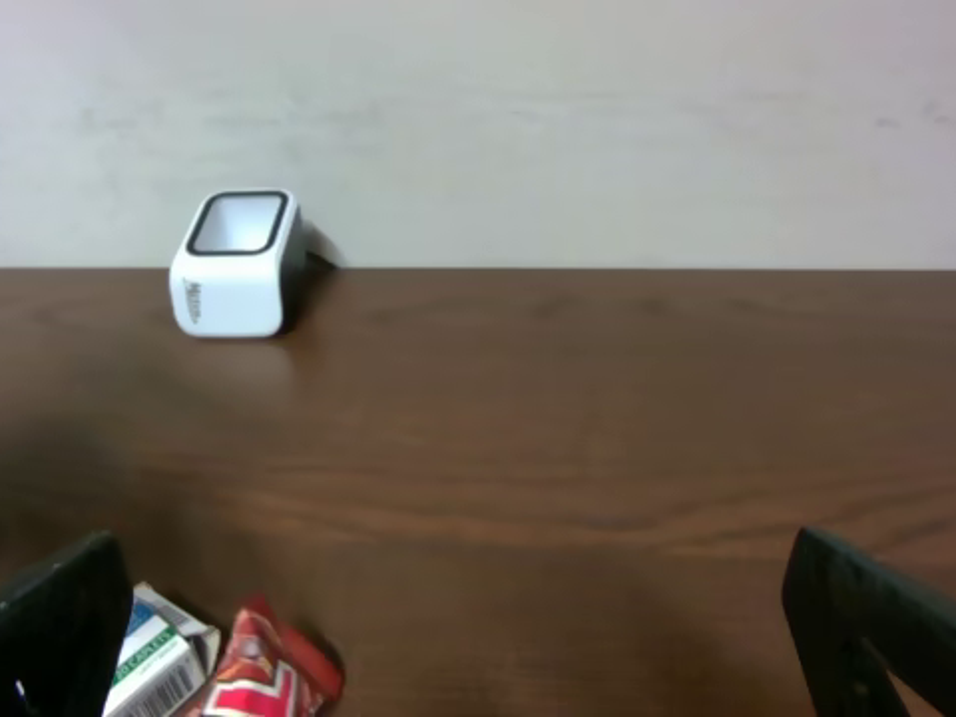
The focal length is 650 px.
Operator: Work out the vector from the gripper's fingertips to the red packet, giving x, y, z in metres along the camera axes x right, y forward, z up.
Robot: [-0.062, 0.138, -0.083]
